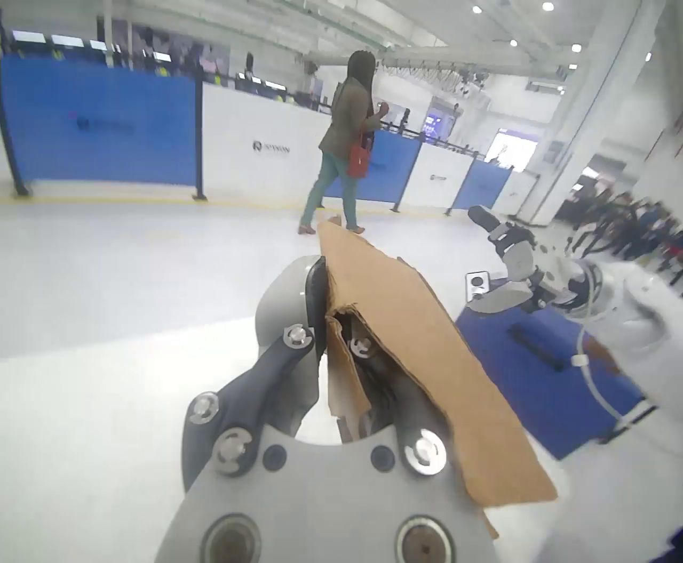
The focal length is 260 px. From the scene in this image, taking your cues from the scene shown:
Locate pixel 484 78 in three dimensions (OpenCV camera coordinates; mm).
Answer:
(3388, -4502, 5325)

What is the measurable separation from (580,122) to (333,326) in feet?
21.57

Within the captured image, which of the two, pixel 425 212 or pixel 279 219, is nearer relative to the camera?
pixel 279 219

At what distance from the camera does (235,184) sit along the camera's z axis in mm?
2917

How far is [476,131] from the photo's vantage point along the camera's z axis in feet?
19.31

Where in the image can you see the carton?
(422, 347)

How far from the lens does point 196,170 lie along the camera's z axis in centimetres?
266.0

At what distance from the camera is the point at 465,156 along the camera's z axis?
4.06 meters

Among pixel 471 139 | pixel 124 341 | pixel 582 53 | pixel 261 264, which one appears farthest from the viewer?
pixel 471 139

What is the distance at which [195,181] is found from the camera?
2.73 m

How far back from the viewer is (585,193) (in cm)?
517.9

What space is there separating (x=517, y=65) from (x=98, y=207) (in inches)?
287.61

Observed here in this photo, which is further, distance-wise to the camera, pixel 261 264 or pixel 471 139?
pixel 471 139

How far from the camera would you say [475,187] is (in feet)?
14.98

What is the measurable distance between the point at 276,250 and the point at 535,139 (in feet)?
20.31

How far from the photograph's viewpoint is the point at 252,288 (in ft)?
5.98

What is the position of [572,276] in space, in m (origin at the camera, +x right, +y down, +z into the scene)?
(0.277, -0.006, 0.280)

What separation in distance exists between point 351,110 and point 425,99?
16.004 ft
